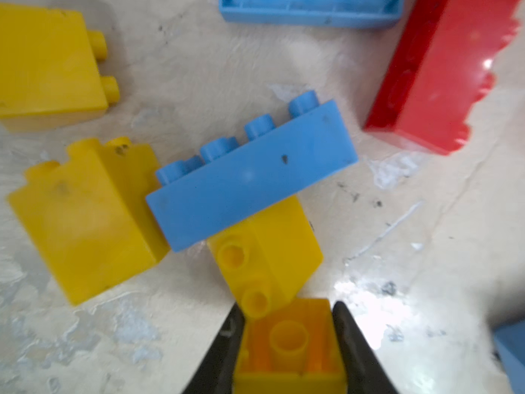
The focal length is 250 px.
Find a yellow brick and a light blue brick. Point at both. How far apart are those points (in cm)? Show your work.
Yellow brick: at (81, 209), depth ≈ 7.6 cm
Light blue brick: at (218, 190), depth ≈ 7.4 cm
Offset in the image plane ≈ 4.3 cm
Depth offset = 7.6 − 7.4 = 0.2 cm
Distance = √(offset in the image plane² + depth offset²) = √(4.3² + 0.2²) = 4.3 cm
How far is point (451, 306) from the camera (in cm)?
11.5
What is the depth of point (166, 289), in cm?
11.2
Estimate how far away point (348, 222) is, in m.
0.109
